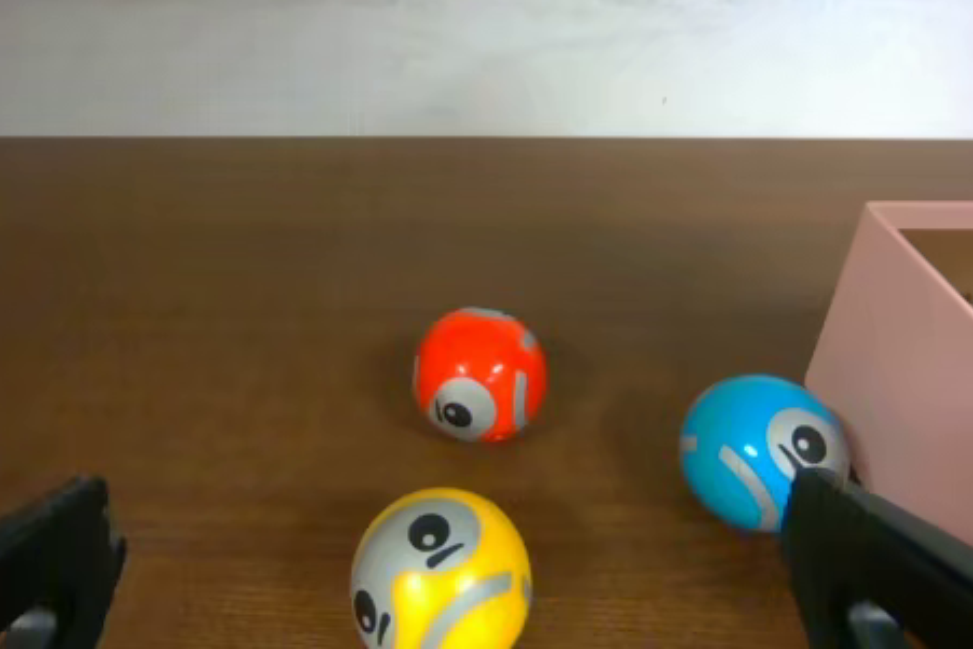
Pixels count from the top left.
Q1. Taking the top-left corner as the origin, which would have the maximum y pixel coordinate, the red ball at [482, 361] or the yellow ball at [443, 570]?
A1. The yellow ball

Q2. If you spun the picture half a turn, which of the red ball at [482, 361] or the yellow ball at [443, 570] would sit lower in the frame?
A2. The red ball

